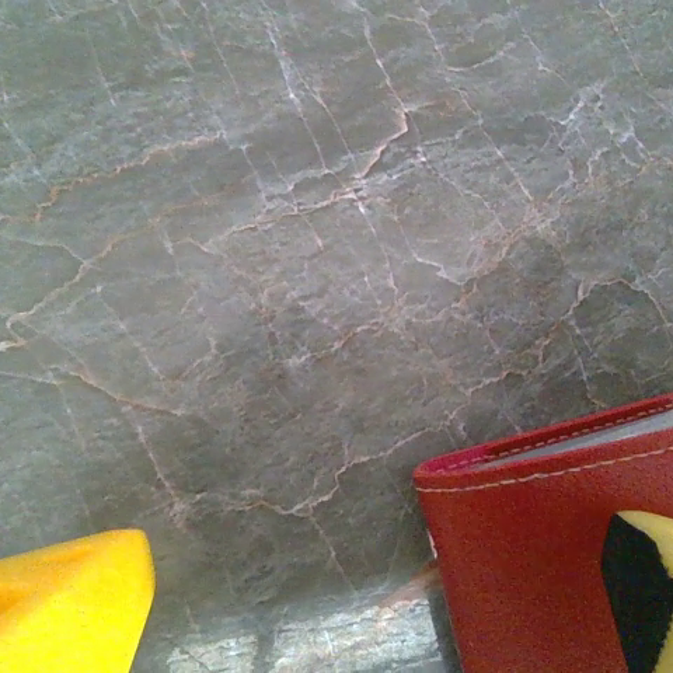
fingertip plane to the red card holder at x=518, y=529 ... 9 millimeters
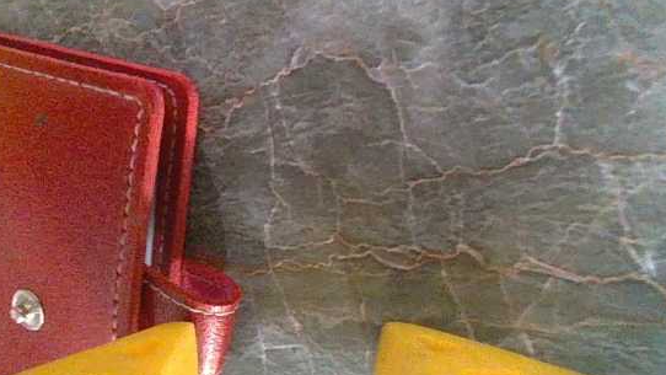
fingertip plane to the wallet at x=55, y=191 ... 14 millimeters
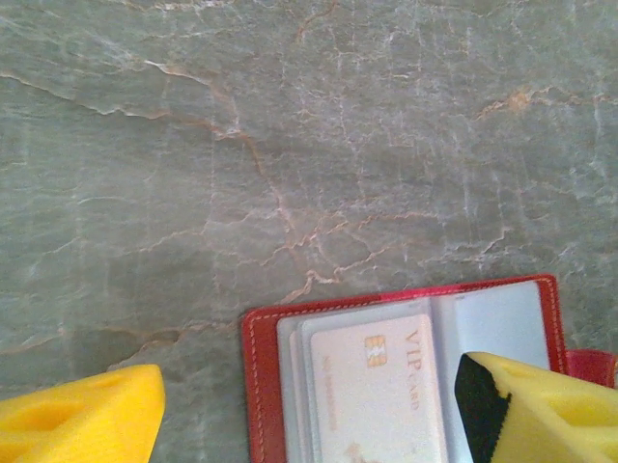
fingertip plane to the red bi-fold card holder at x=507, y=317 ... 73 millimeters
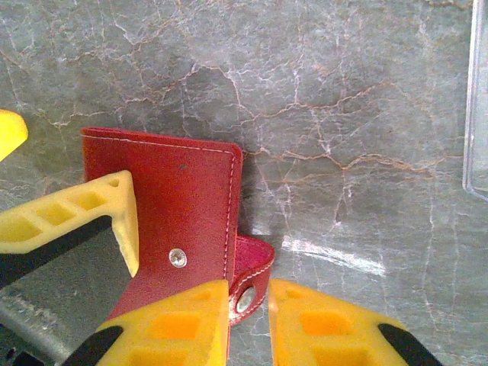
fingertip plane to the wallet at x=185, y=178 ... 40 millimeters
